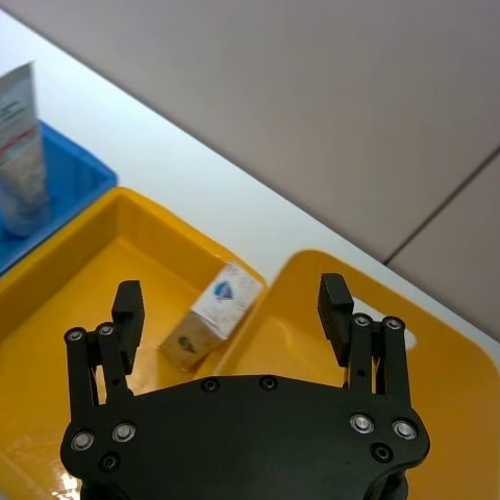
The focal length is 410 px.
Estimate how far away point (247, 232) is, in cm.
49.0
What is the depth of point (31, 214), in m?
0.391
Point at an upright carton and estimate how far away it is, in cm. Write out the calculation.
Pixel: (210, 319)
Edges: (194, 303), (231, 333)
Span in the image = √((231 − 194)² + (333 − 303)²) = 48 px
Physical span ≈ 3.5 cm
Distance = focal length × physical span ÷ span in the image = 410 × 3.5 ÷ 48 = 29.9 cm
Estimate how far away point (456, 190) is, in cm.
41.0
